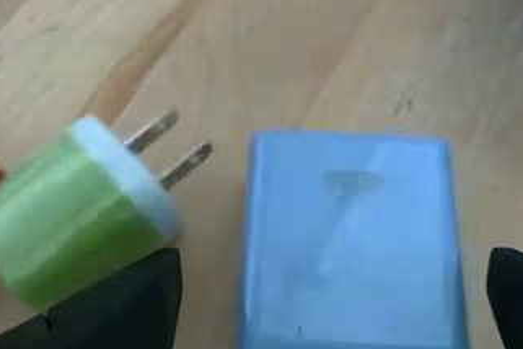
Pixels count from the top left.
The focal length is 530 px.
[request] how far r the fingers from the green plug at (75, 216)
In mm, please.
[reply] 52
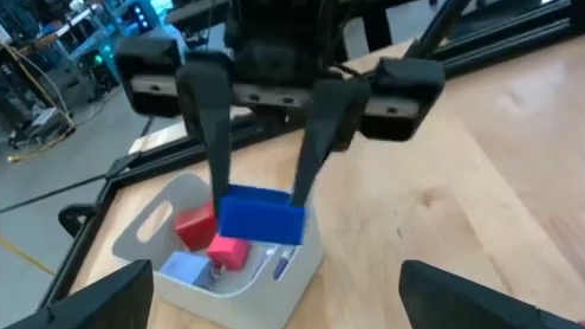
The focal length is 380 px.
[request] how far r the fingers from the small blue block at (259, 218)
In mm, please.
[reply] 49
